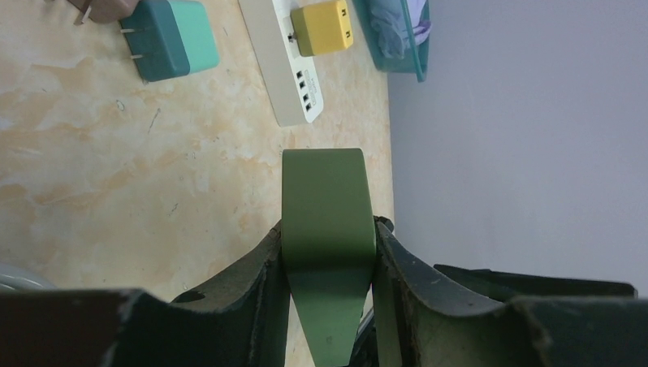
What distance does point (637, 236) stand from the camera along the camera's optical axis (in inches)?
25.58

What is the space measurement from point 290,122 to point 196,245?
149 millimetres

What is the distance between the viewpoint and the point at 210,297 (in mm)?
72

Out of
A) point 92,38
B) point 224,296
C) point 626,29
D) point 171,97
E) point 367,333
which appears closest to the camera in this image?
point 224,296

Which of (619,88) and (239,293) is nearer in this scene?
(239,293)

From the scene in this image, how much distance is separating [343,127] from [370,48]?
0.216 metres

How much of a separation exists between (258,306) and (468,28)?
32.18 inches

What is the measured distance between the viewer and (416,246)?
2.711 feet

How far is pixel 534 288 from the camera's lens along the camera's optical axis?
0.238 m

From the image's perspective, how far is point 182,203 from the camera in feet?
0.758

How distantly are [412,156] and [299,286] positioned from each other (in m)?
0.723

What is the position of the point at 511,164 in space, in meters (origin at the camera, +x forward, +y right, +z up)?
(0.728, 0.397, 0.040)

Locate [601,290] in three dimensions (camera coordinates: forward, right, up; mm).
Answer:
(232, 189, -73)

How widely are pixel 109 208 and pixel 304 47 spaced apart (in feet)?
0.692

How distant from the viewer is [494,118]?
73.3 cm

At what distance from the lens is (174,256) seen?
224mm

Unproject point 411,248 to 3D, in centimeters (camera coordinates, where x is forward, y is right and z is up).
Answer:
(83.3, 20.8, -15.4)

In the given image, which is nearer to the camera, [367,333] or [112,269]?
[112,269]

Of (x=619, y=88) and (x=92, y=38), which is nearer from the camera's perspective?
(x=92, y=38)

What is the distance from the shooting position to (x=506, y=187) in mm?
737

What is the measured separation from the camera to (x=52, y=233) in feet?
0.530

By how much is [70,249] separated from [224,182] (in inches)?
4.53

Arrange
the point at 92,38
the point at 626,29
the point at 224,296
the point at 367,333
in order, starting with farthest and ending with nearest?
the point at 626,29
the point at 367,333
the point at 92,38
the point at 224,296
